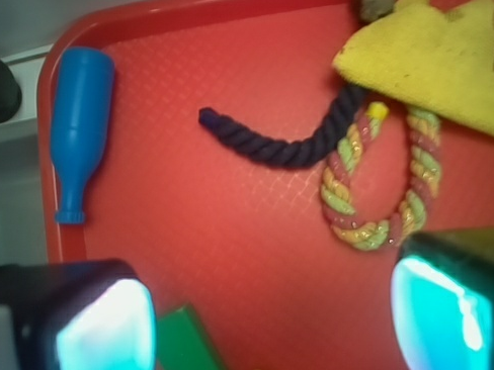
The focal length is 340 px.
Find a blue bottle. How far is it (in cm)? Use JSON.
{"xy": [85, 78], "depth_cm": 20.6}
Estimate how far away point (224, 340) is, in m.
0.208
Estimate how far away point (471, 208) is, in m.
0.215
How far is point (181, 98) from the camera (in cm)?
22.9
